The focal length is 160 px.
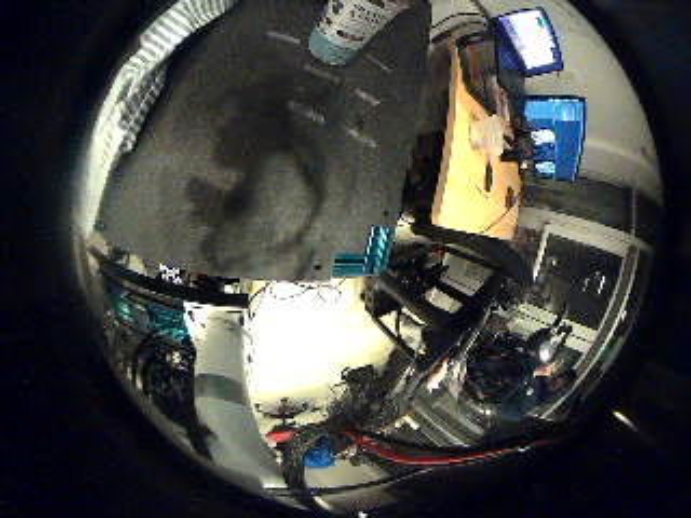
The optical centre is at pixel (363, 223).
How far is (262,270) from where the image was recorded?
0.175 m

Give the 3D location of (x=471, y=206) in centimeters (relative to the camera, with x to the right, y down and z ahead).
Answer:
(32.4, -4.3, 45.3)

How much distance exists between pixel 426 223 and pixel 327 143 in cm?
78.1

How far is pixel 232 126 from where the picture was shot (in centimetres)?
12.8

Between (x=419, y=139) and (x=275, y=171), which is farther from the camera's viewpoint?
(x=419, y=139)

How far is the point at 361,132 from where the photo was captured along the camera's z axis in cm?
21.0

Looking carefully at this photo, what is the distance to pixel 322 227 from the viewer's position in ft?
0.683

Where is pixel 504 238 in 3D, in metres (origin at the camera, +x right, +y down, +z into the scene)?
(0.846, 0.116, 0.817)

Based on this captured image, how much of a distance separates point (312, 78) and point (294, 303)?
1284mm

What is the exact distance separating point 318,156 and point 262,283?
1124 millimetres

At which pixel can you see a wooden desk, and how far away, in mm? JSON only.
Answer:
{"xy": [471, 162], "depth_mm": 416}

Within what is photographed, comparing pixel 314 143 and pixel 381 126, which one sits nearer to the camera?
pixel 314 143

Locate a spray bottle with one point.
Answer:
(353,26)

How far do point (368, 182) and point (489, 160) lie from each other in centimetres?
54.5

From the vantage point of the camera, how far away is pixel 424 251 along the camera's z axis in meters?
1.220

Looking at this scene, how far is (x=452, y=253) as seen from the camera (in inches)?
47.46

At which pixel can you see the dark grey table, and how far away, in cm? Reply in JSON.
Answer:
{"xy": [260, 130], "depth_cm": 14.6}

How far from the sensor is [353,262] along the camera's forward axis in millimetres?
262

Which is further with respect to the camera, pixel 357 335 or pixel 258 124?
pixel 357 335

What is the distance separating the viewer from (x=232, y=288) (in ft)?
1.752
